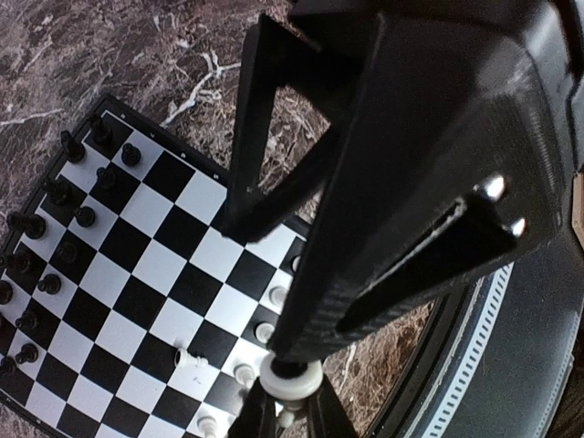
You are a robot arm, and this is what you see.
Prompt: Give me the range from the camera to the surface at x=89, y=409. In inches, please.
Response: Looks like 7.3 in.

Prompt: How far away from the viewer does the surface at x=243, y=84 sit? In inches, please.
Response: About 3.9 in.

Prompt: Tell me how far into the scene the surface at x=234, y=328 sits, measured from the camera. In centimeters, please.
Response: Around 23.2 cm.

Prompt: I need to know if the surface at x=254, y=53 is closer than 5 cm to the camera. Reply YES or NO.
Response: NO

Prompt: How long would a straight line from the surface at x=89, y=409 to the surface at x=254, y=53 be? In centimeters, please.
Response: That's roughly 26.7 cm.

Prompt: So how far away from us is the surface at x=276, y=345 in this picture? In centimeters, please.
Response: It's about 7.4 cm away.

